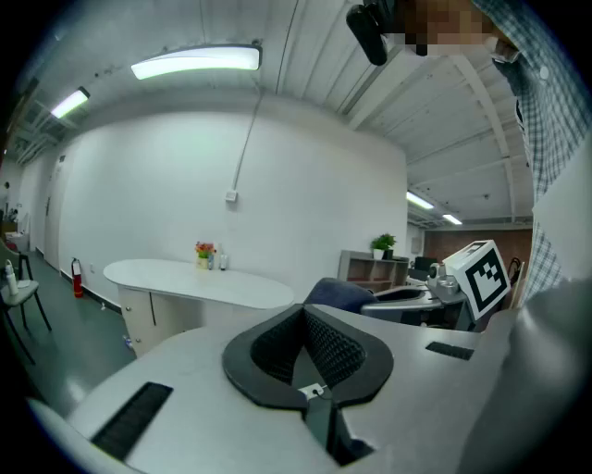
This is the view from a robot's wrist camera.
### does point (261, 132) exceed 7 ft in distance from the camera
No.

### How far off is point (256, 336) from whoever took this picture?
0.2 ft.

### Can you tell if point (362, 257) is more than 6.4 ft away from the camera?
No.

